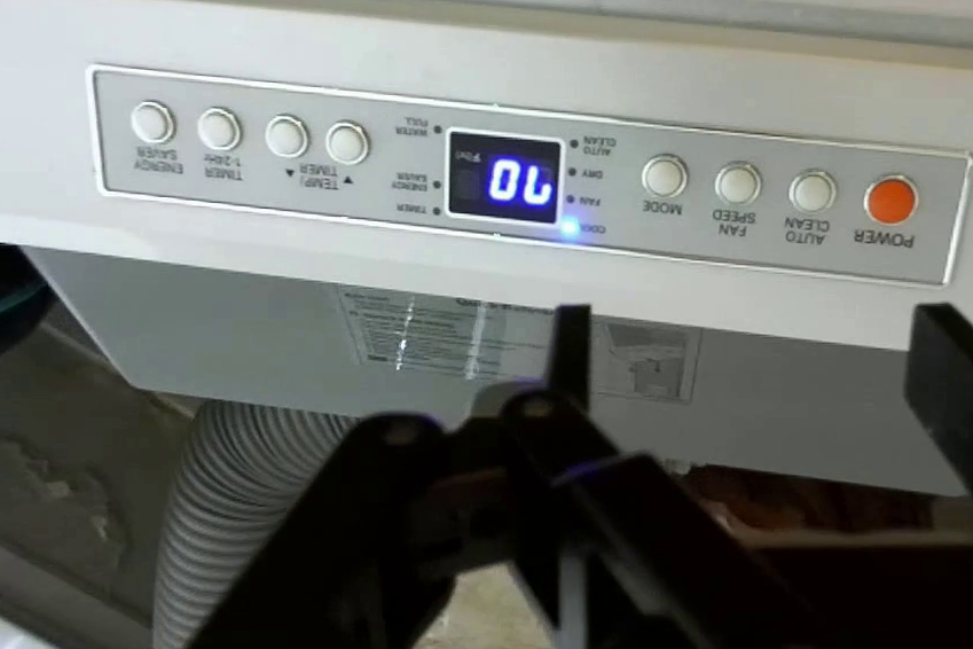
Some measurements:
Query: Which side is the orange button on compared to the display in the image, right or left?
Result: right
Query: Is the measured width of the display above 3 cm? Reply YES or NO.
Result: YES.
